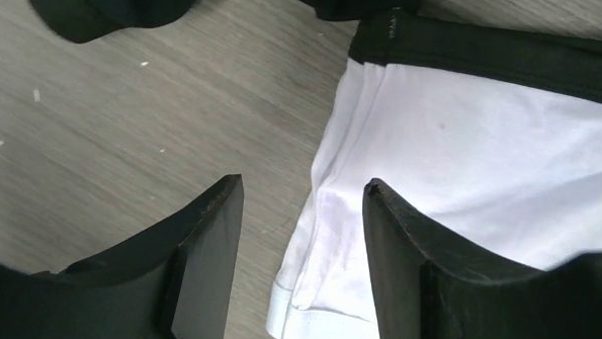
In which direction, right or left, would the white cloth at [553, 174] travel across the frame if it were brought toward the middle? left
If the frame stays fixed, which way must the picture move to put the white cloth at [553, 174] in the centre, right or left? left
